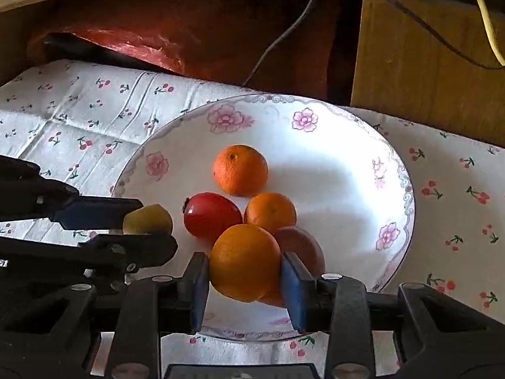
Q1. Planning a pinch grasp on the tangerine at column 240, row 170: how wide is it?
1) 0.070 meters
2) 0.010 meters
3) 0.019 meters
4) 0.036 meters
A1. 4)

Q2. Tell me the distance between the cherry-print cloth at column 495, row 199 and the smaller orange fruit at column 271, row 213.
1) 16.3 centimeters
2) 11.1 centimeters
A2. 1)

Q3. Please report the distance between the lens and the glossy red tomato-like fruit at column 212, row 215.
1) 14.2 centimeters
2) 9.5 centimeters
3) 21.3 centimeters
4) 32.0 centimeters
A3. 3)

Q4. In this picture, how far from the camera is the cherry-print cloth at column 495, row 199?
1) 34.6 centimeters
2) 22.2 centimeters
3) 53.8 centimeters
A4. 2)

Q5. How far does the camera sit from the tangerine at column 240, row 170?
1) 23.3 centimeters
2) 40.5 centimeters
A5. 1)

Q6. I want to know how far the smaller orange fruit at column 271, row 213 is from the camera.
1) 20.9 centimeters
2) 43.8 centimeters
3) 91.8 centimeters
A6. 1)

